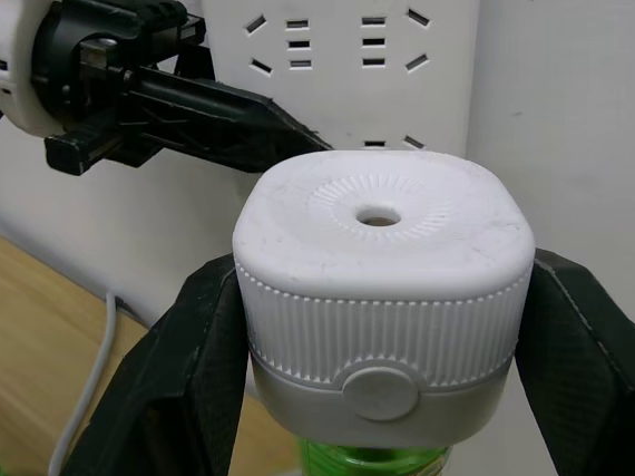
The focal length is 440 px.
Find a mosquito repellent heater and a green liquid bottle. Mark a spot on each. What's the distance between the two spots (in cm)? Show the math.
Mosquito repellent heater: pixel (382, 269), depth ≈ 6.8 cm
Green liquid bottle: pixel (371, 462), depth ≈ 9.3 cm
Gap across the image ≈ 4.4 cm
Depth gap = 9.3 - 6.8 = 2.5 cm
Distance = sqrt(gap across the image^2 + depth gap^2) = sqrt(4.4^2 + 2.5^2) = 5.1 cm
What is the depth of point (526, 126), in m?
0.156
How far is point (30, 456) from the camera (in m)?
0.300
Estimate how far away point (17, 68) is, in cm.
14.0
